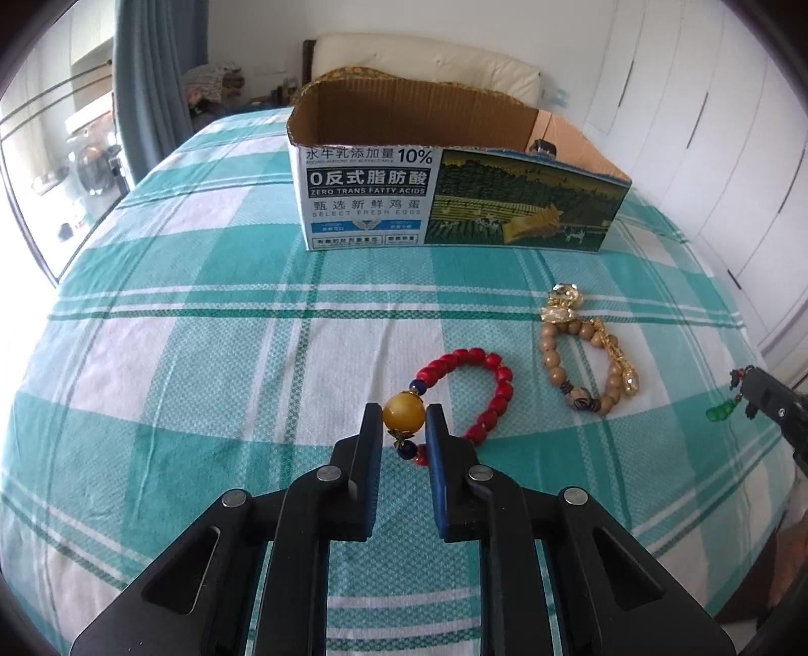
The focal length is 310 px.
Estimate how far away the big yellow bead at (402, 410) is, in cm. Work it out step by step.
Actual size ≈ 1.7 cm
Edge pixels: (395, 395), (414, 433)
Apparent size = √((414 - 395)² + (433 - 395)²) = 42 px
Distance = focal length × actual size / apparent size = 310 × 1.7 / 42 = 12.5 cm
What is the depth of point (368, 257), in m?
0.214
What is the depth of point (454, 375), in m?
0.164
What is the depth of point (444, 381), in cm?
16.2
